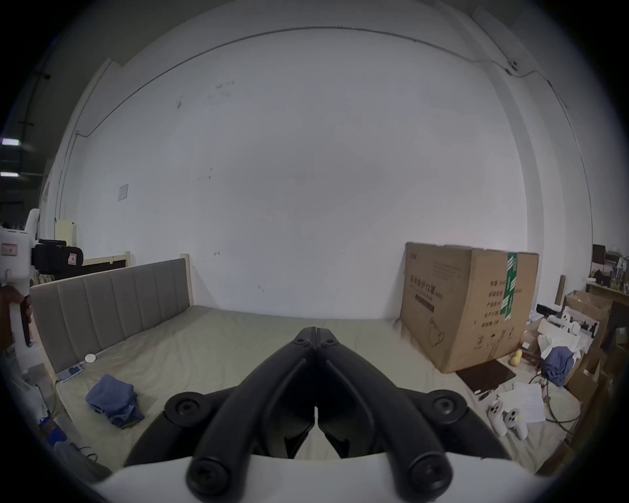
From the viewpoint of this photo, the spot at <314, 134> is 42.4 in away.
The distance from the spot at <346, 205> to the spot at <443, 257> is 25.1 in.
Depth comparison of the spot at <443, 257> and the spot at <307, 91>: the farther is the spot at <307, 91>.
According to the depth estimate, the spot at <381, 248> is 43.5 in from the camera.
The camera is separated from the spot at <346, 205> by 43.4 in.
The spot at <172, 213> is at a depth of 47.2 in.
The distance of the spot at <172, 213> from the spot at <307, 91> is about 55.4 in.
